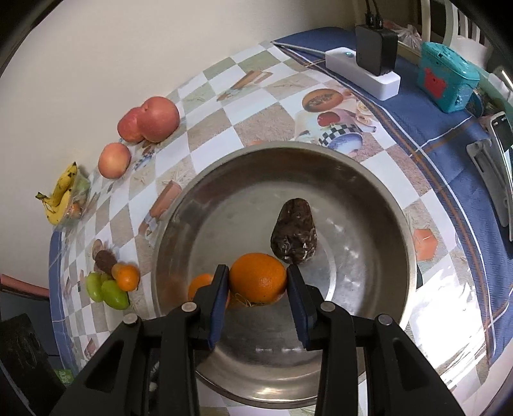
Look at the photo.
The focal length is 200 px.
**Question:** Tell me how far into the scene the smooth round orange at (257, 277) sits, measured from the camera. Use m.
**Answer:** Around 0.10 m

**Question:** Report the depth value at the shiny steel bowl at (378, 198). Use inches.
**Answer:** Around 5 in

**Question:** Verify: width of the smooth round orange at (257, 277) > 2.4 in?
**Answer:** No

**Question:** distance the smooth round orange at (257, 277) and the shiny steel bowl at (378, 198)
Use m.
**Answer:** Around 0.11 m

